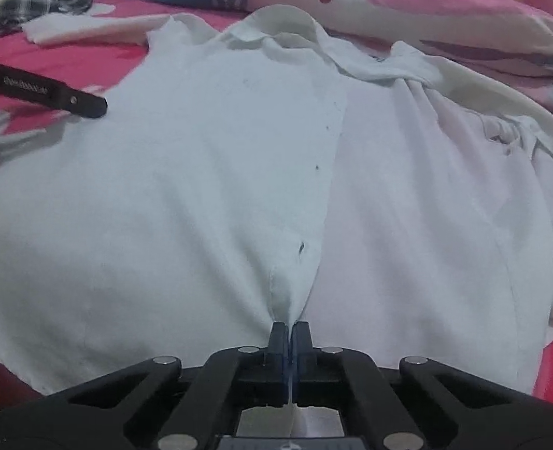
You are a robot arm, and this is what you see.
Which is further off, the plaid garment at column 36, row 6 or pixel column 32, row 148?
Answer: plaid garment at column 36, row 6
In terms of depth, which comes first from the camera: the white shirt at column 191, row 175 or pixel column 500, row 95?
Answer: white shirt at column 191, row 175
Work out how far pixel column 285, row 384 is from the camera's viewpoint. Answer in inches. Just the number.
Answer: 3.5
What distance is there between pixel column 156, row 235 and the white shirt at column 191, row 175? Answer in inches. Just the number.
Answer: 2.0
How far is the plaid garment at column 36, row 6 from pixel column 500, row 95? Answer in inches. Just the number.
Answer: 30.7
